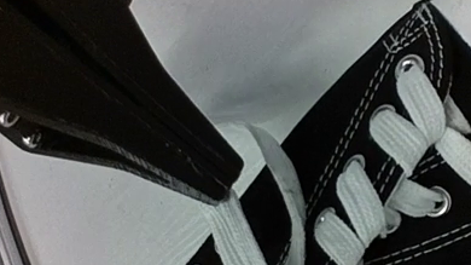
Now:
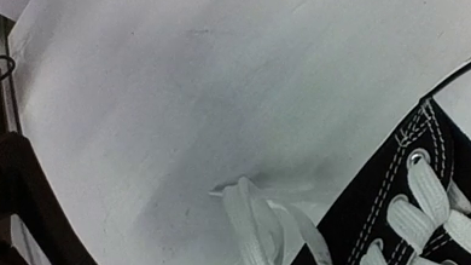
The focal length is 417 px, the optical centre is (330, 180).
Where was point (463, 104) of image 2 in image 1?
[466, 11]
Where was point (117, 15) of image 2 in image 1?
out of view
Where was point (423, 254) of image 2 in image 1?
[411, 177]
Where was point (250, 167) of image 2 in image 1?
[212, 79]
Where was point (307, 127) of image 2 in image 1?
[280, 33]
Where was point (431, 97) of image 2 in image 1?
[429, 1]
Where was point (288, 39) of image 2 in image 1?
out of view
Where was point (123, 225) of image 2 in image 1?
hidden
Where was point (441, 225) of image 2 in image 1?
[433, 144]
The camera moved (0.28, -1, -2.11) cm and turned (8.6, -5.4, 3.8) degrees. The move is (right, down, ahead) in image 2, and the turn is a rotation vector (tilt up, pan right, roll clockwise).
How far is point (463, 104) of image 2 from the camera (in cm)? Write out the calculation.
Match in image 1: (466, 11)
Lens distortion: too large to triangulate
Estimated depth ≈ 13.5 cm
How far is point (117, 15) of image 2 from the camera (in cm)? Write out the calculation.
Match in image 1: out of view, so can't triangulate
Estimated depth ≈ 30.1 cm
